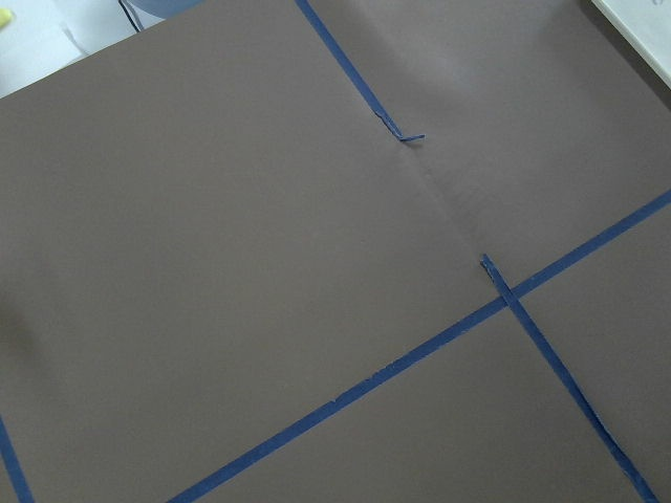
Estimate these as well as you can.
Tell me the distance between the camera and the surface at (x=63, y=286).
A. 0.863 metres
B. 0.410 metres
B.
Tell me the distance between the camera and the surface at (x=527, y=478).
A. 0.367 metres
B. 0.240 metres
A.
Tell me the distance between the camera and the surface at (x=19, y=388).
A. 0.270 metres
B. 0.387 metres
B.
